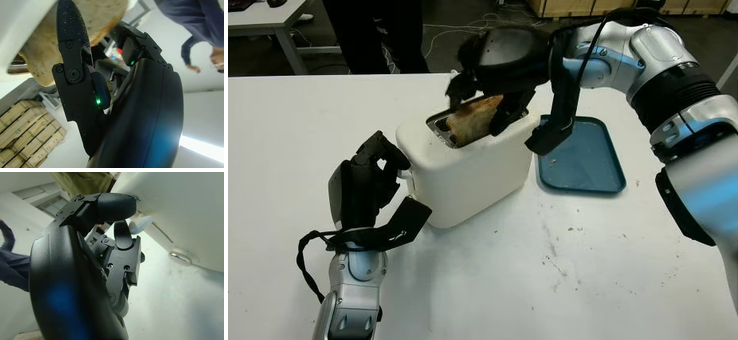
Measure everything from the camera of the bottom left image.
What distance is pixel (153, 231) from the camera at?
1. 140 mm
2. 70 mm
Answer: 1. 140 mm
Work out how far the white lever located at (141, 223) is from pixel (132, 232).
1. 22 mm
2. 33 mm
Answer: 1. 22 mm
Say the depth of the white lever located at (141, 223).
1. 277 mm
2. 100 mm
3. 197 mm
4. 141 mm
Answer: 2. 100 mm
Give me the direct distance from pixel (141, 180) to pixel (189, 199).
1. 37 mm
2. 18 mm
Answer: 1. 37 mm
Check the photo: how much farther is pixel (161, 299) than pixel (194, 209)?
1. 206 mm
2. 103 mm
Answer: 2. 103 mm
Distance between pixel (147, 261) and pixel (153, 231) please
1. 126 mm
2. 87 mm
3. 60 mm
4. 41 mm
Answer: 1. 126 mm
